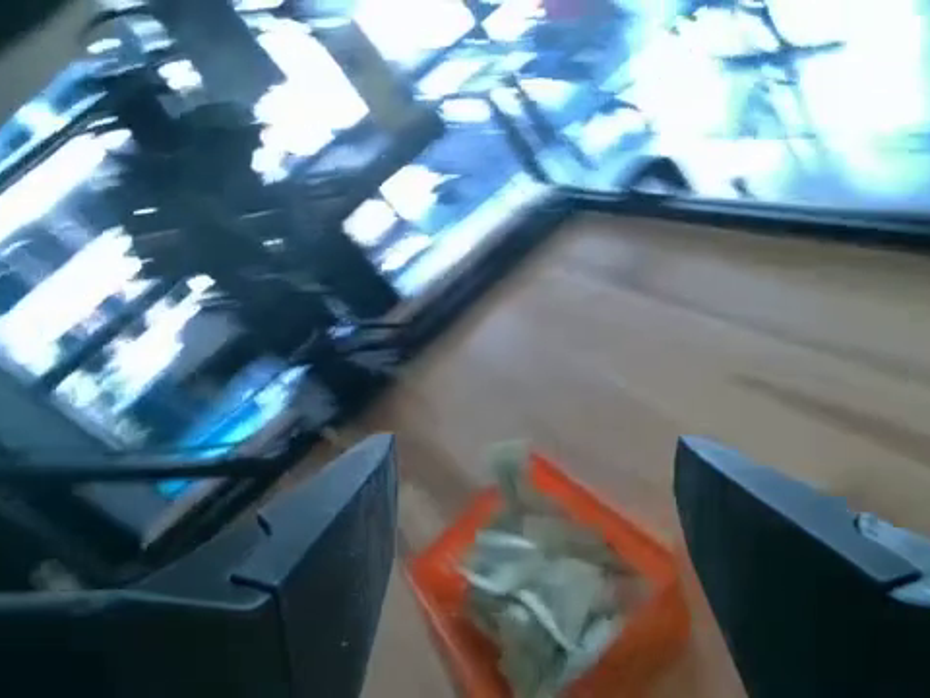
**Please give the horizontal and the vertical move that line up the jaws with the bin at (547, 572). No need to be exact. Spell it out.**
right twenty-three millimetres / down one hundred seventy-seven millimetres

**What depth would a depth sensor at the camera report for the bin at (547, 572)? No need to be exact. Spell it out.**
three hundred forty-two millimetres

